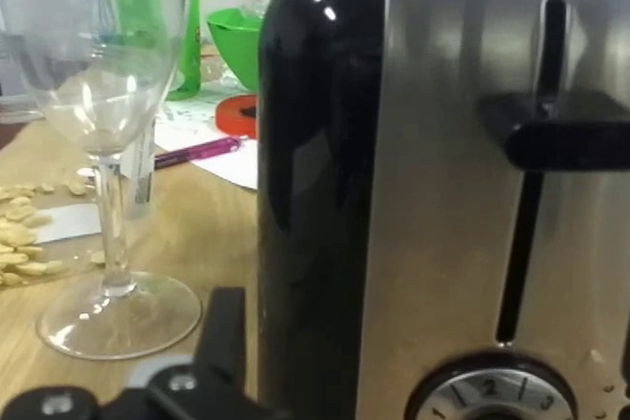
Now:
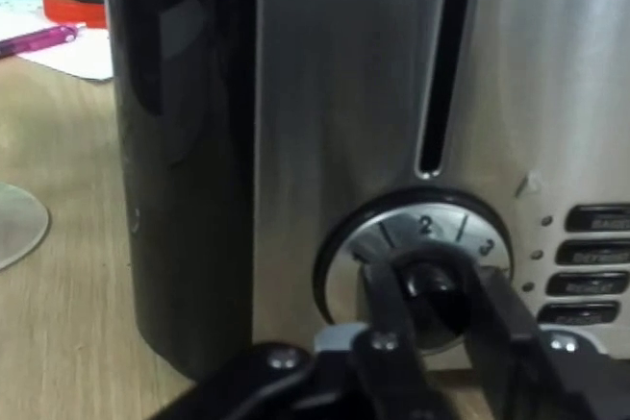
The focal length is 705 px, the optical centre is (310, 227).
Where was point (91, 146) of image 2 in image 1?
[240, 250]
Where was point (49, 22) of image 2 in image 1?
[219, 133]
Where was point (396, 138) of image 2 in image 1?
[460, 296]
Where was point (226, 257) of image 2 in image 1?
[327, 370]
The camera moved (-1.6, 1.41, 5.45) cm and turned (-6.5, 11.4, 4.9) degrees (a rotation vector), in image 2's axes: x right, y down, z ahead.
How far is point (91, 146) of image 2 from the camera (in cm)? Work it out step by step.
In image 1: (240, 250)
Lens distortion: small
Without the rotation = (240, 250) rotated by (6.5, -11.4, -4.9) degrees = (92, 181)
Shift in y = 181 - 146 = 35 px
Pixels from centre = 181 - 227 = -46 px
Depth = (focal length · move down - pixels from centre · move ahead) / shift = (705 · 1.41 - (-46) · 5.45) / 35 = (994.05 - (-250.7)) / 35 = 1244.75 / 35 = 35.6 cm
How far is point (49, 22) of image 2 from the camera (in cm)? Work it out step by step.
In image 1: (219, 133)
Lens distortion: small
Without the rotation = (219, 133) rotated by (6.5, -11.4, -4.9) degrees = (55, 58)
Shift in y = 58 - 22 = 36 px
Pixels from centre = 58 - 227 = -169 px
Depth = (focal length · move down - pixels from centre · move ahead) / shift = (705 · 1.41 - (-169) · 5.45) / 36 = (994.05 - (-921.05)) / 36 = 1915.1 / 36 = 53.2 cm
